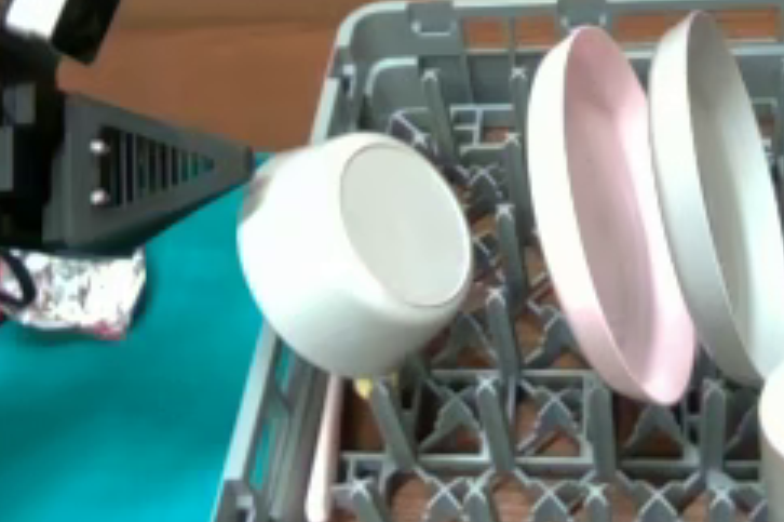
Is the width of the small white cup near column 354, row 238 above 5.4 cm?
yes
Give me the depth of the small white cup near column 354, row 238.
44.9 cm
